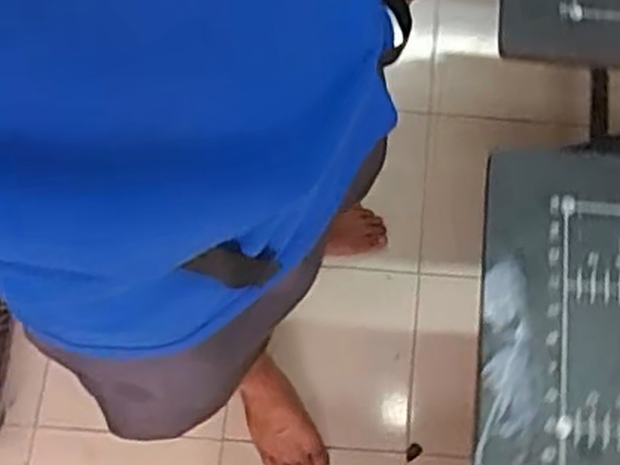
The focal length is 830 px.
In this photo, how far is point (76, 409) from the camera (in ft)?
4.861

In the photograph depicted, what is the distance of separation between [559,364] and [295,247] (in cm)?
20.8

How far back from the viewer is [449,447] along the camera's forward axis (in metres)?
1.404

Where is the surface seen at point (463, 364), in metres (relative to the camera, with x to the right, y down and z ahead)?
(0.272, 0.232, 1.439)

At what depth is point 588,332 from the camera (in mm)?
577

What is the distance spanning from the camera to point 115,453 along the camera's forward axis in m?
1.465

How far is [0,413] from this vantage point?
4.825 feet

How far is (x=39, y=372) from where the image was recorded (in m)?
1.503

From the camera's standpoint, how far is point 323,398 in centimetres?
147.5

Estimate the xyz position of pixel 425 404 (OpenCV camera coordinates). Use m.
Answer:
(0.208, 0.302, 1.448)

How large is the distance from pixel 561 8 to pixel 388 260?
91.3cm

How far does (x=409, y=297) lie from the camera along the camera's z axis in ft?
4.945

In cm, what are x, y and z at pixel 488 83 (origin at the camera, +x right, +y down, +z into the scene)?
(35.3, -29.2, 159.2)

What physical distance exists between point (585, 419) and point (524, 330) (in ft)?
0.241

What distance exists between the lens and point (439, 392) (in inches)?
56.93
